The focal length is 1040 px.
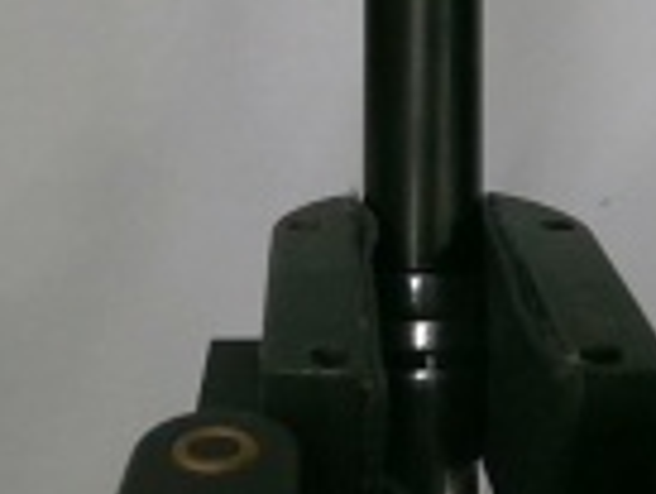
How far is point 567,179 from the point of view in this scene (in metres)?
0.160

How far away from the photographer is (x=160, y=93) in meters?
0.166

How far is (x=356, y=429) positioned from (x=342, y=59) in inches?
4.03

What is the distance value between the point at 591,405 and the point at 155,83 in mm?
111

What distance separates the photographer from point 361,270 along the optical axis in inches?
3.28

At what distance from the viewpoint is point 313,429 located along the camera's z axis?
7.2cm

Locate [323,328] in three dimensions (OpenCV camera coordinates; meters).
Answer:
(0.000, 0.006, 0.076)

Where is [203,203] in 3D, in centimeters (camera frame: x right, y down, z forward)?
(-2.0, -0.7, 16.3)

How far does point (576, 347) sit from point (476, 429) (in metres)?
0.019

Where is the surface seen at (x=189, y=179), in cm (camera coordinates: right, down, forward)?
(-2.2, -1.1, 16.4)

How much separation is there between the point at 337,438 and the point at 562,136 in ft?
0.330

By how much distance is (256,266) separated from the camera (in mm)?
161

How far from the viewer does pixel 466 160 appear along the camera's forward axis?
89 mm

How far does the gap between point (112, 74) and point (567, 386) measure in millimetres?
114

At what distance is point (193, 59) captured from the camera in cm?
16.7

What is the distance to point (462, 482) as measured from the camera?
8.9 centimetres

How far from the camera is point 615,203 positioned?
15.9 centimetres
